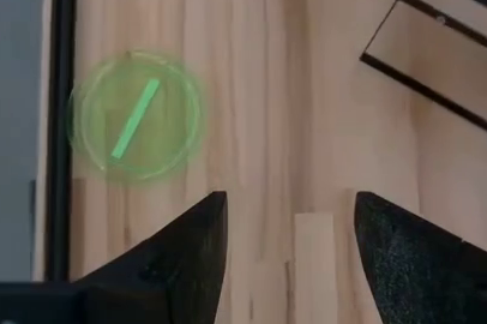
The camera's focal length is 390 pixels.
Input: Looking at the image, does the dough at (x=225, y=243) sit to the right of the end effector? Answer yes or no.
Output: No dough in view, so I can't say.
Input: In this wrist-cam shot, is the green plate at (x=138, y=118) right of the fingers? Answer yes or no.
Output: No
